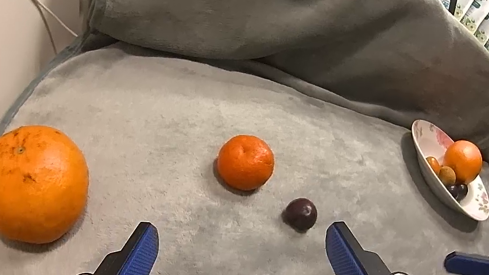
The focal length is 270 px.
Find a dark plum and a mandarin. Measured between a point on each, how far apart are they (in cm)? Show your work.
Dark plum: pixel (300, 213), depth ≈ 18.4 cm
Mandarin: pixel (245, 162), depth ≈ 18.3 cm
Gap in the image plane ≈ 5.3 cm
Depth gap = 18.4 − 18.3 = 0.1 cm
Straight-line distance = √(gap in the image plane² + depth gap²) = √(5.3² + 0.1²) = 5.3 cm
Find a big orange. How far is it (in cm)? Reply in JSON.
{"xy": [31, 183], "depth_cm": 9.9}
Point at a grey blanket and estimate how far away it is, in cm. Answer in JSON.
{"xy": [169, 107], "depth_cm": 22.6}
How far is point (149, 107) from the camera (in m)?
0.219
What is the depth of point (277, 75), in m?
0.315
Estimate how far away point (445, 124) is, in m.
0.379
